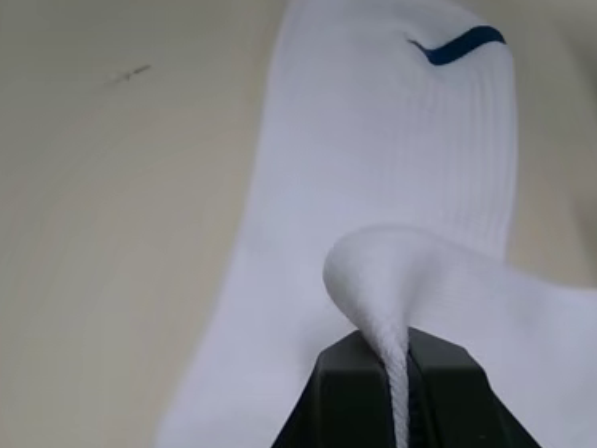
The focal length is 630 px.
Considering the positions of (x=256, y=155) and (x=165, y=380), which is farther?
(x=256, y=155)

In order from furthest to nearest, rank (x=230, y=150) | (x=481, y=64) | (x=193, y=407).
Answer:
(x=481, y=64) → (x=230, y=150) → (x=193, y=407)

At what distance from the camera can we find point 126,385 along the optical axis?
0.132 meters

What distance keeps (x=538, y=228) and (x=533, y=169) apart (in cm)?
2.3

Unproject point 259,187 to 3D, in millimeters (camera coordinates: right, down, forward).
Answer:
(-10, -9, 168)

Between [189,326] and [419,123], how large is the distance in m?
0.098

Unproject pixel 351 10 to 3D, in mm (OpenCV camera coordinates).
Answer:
(18, -71, 216)

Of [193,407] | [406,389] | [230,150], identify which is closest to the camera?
[406,389]

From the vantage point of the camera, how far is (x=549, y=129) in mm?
213

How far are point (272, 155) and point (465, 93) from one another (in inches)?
2.97

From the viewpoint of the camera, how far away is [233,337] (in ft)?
0.469

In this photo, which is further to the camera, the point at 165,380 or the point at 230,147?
the point at 230,147

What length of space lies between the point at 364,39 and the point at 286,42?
27 mm

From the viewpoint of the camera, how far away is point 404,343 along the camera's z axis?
0.269ft

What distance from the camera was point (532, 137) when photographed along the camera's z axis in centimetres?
20.9

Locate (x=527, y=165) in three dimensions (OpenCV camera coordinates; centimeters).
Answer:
(7.4, -1.9, 20.1)

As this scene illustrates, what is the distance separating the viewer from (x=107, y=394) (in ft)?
0.427

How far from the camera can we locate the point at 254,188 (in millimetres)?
167

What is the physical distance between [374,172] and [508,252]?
4.5 centimetres

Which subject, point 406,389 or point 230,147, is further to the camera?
point 230,147

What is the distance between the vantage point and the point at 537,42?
23.8 centimetres

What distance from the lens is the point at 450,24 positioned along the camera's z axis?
0.744 feet
